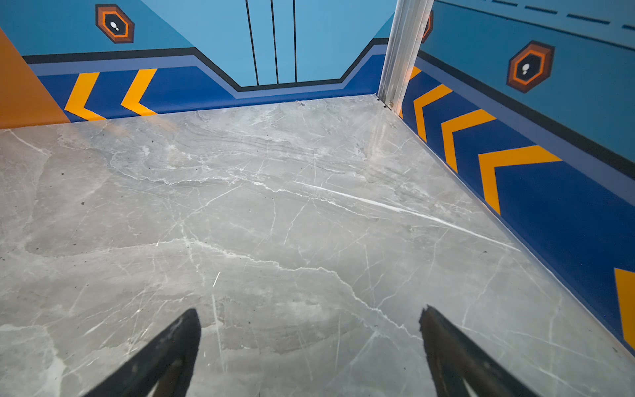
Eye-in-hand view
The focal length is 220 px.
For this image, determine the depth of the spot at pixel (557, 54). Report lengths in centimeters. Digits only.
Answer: 21.8
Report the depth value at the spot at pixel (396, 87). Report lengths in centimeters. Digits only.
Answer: 44.8
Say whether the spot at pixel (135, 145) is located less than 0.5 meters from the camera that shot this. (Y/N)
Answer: Y
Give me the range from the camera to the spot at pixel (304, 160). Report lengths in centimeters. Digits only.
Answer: 29.5
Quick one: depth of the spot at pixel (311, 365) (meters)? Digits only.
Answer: 0.150
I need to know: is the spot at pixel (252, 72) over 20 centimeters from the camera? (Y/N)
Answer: Y
